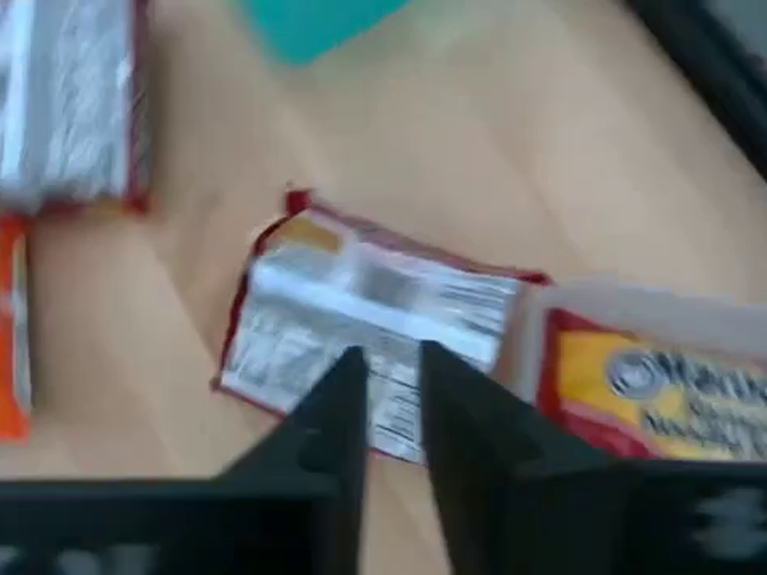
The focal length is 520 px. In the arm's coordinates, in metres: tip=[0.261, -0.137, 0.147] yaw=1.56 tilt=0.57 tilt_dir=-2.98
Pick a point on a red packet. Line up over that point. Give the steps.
Red packet: pixel (691, 384)
Spot straight below the gripper: (392, 385)
Offset right in the picture ≈ 0.130 m
Offset up in the picture ≈ 0.000 m
Picture right, in the arm's axes = (cos(yaw), sin(yaw)) = (cos(1.56), sin(1.56)) = (0.011, 1.000)
Picture up, in the arm's axes = (-sin(yaw), cos(yaw)) = (-1.000, 0.011)
Move = offset right × picture right + offset up × picture up = 0.130 × (0.011, 1.000) + 0.000 × (-1.000, 0.011) = (0.001, 0.130) m
Target = tip + move = (0.261, -0.137) + (0.001, 0.130) = (0.262, -0.007) m
Distance to move = √(0.001² + 0.130²) = 0.130 m
Lined up before moving (within 0.02 m)? 0.130 ≥ 0.02, so no
